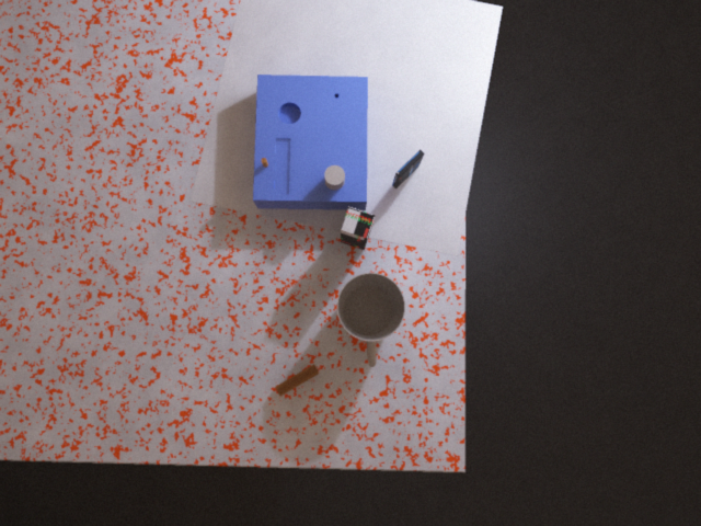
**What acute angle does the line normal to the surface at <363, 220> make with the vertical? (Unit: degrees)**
0

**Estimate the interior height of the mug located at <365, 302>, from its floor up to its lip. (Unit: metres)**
0.084

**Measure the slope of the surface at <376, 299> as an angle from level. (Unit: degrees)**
0

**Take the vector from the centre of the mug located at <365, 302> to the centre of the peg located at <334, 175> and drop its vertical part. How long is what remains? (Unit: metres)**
0.188

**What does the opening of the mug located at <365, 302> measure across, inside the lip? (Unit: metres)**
0.088

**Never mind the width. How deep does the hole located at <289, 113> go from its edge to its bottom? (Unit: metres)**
0.012

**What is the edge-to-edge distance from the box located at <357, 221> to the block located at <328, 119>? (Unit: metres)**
0.017

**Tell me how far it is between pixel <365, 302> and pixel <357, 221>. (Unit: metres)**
0.136

